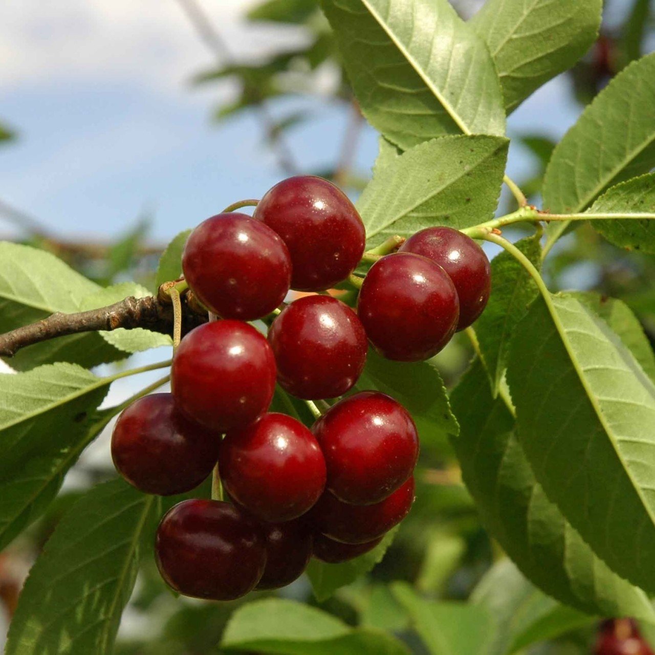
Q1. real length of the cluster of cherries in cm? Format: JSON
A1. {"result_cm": 7.5}

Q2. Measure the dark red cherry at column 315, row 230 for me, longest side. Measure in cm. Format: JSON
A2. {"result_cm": 2.1}

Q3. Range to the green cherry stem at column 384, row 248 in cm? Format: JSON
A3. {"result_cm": 27.5}

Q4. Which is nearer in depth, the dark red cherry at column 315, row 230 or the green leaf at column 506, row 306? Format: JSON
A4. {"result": "dark red cherry"}

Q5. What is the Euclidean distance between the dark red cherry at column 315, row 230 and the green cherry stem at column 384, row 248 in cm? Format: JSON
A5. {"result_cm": 2.8}

